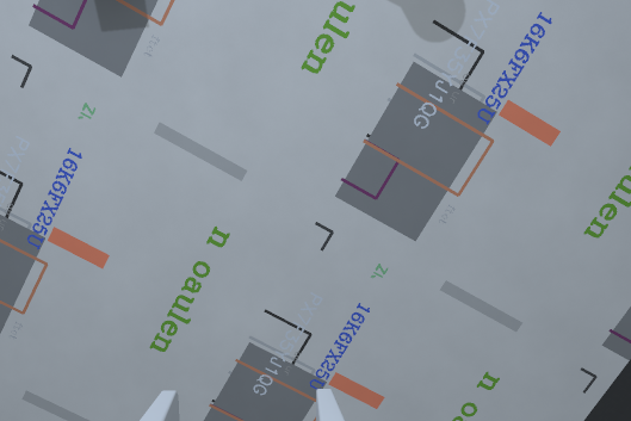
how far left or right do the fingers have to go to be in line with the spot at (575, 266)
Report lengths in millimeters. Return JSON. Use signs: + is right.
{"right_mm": 227}
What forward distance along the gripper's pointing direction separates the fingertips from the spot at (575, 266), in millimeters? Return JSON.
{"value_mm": 237}
